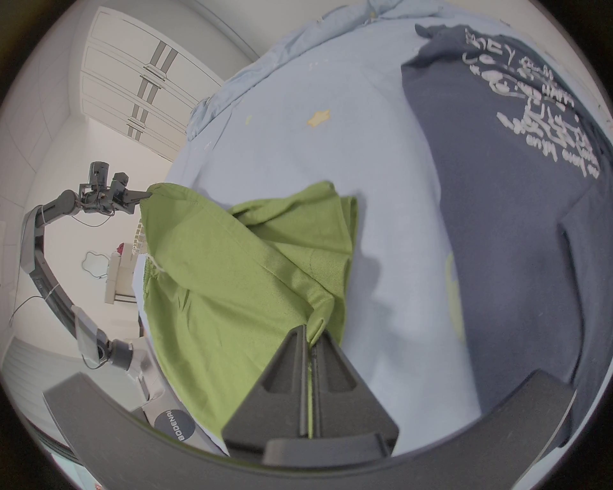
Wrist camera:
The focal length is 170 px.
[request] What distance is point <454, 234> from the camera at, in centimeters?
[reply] approximately 7.3 centimeters
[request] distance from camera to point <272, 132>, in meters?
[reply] approximately 0.220 meters
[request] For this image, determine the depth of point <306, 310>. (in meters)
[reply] approximately 0.100 meters
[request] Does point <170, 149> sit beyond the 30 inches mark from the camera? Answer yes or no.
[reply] yes
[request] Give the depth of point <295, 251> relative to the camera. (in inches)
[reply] approximately 4.4 inches
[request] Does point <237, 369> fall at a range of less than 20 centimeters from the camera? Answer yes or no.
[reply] yes
